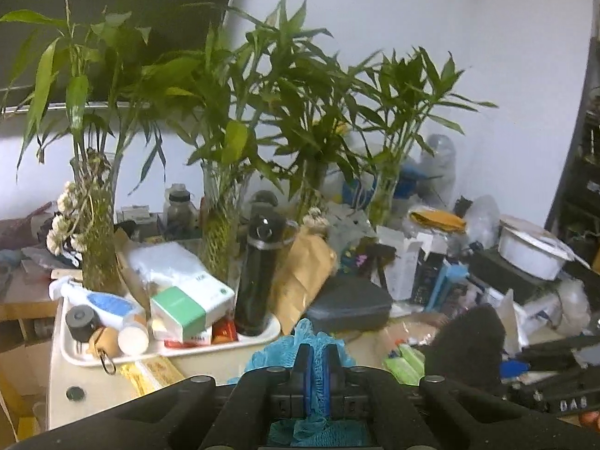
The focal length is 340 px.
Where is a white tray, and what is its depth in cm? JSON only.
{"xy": [69, 348], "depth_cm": 46.2}
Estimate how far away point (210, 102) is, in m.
0.535
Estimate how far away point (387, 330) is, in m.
0.731
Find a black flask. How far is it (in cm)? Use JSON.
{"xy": [267, 227], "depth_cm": 55.6}
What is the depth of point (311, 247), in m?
0.682
